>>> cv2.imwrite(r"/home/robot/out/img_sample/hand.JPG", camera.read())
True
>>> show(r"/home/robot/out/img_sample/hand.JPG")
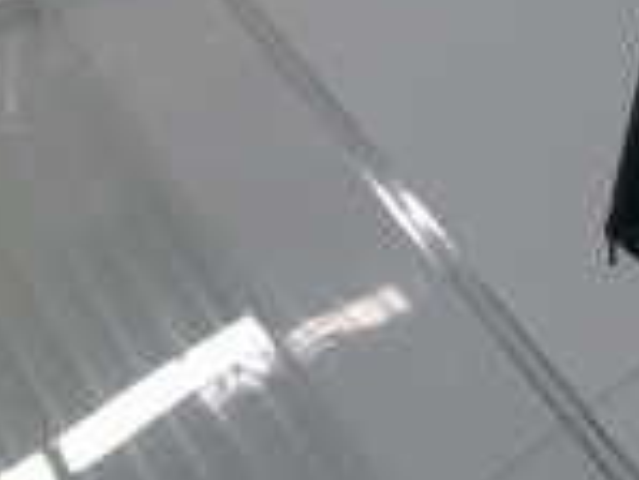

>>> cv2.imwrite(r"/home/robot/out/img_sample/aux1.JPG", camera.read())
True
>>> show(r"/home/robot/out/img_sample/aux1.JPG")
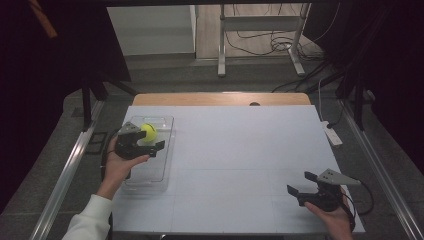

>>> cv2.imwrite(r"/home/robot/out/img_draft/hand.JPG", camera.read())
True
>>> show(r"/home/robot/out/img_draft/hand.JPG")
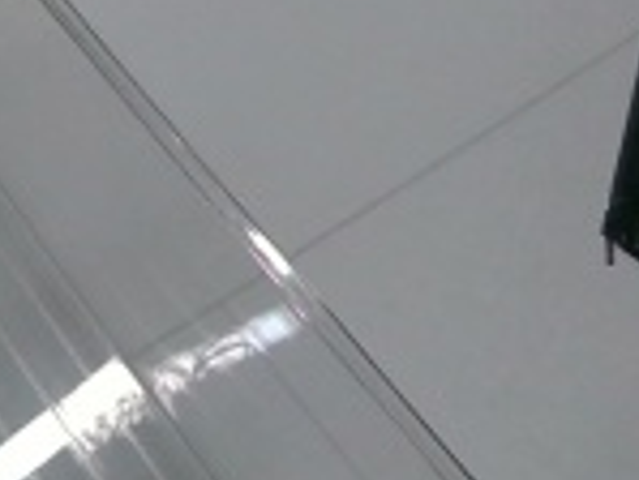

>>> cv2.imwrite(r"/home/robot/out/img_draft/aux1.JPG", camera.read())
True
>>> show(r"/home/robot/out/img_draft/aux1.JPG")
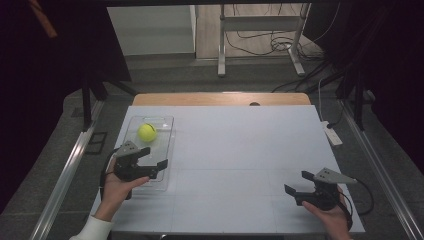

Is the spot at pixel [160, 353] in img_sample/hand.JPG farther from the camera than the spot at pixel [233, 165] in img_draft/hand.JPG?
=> No.
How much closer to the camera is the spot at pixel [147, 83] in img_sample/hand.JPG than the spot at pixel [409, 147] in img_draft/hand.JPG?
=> 3.3 centimeters.
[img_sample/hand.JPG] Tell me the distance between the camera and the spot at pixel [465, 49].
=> Approx. 26.7 centimeters.
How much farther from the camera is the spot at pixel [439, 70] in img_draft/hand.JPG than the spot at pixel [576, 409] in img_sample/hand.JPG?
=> 13.6 centimeters.
